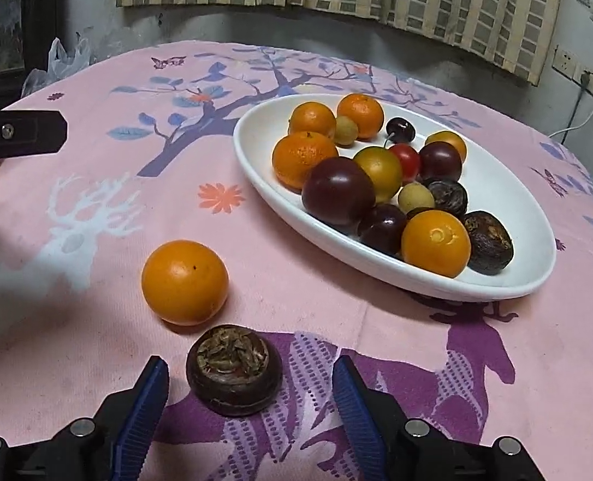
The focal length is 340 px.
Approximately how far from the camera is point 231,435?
0.366 ft

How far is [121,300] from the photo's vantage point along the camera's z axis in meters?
0.15

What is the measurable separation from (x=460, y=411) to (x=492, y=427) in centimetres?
2.1

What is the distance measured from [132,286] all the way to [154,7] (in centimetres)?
131.4

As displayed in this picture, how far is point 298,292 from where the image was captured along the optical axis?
6.54 inches

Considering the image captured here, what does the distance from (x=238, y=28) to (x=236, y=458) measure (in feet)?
3.98

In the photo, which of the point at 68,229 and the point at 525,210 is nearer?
the point at 68,229

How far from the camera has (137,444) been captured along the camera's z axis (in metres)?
0.07

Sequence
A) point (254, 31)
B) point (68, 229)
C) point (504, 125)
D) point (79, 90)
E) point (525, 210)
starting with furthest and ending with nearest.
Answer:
point (254, 31)
point (504, 125)
point (79, 90)
point (525, 210)
point (68, 229)

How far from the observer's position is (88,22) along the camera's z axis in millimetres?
1047

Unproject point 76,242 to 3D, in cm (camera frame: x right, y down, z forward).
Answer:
(-12.9, -0.1, 16.8)

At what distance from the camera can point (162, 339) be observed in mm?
136

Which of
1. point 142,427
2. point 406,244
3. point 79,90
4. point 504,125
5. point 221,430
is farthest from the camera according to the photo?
point 504,125

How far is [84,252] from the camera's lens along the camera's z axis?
0.540 feet

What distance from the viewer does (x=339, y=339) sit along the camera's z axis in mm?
149

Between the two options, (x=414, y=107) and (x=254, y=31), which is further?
(x=254, y=31)

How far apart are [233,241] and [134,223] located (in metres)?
0.06

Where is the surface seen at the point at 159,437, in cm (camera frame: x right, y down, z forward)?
(-5.1, 7.5, 10.5)

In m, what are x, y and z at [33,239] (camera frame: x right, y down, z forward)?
(-0.164, -0.005, 0.164)

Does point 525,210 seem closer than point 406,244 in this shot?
No

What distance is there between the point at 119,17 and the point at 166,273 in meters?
1.45

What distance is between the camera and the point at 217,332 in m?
0.12

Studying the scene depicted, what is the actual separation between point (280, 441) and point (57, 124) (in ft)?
0.52
